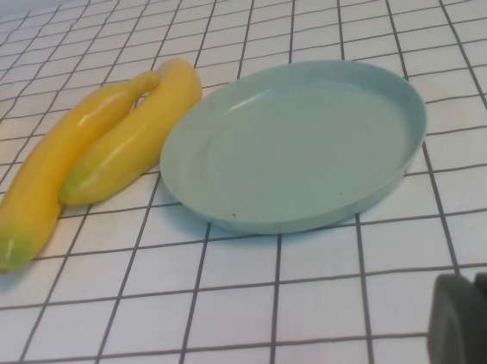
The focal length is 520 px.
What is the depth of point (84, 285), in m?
0.322
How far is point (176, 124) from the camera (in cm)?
39.5
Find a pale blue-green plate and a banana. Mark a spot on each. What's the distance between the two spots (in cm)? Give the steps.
Pale blue-green plate: pixel (297, 145), depth ~ 37.9 cm
Banana: pixel (129, 150), depth ~ 37.7 cm
Offset across the image ~ 12.2 cm
Depth offset = 37.9 - 37.7 = 0.2 cm
Total distance = sqrt(offset across the image**2 + depth offset**2) = sqrt(12.2**2 + 0.2**2) = 12.2 cm
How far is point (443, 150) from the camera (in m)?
0.349
